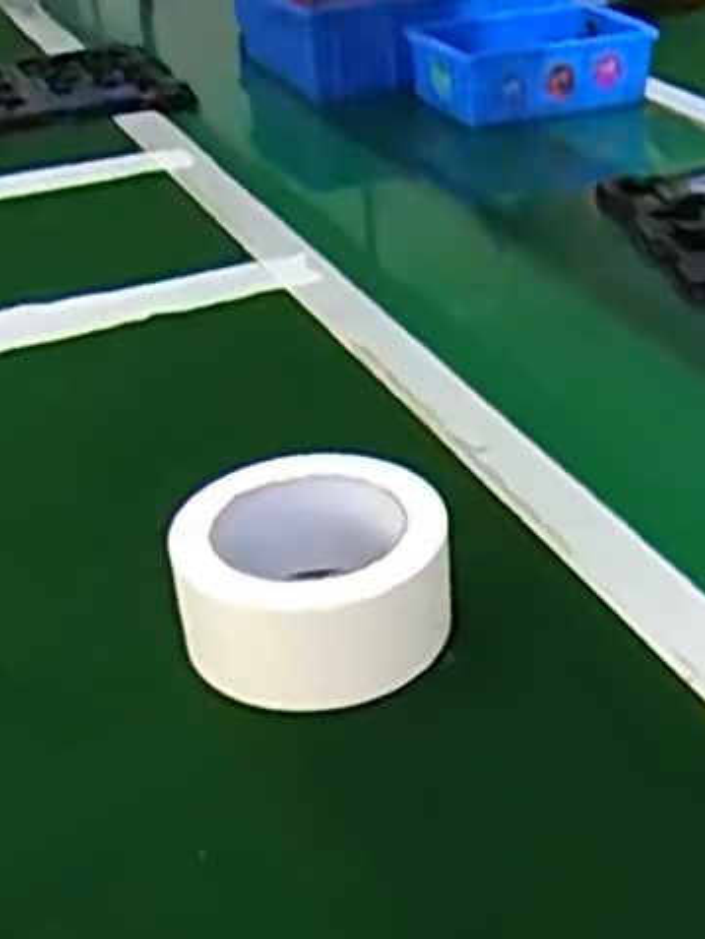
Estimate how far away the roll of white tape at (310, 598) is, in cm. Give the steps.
Endpoints: (173, 582), (451, 582)
Real size ≈ 11.5 cm
Apparent size = 451 − 173 = 278 px
Focal length ≈ 1330 px
Distance = focal length × real size ÷ apparent size = 1330 × 11.5 ÷ 278 = 55.0 cm
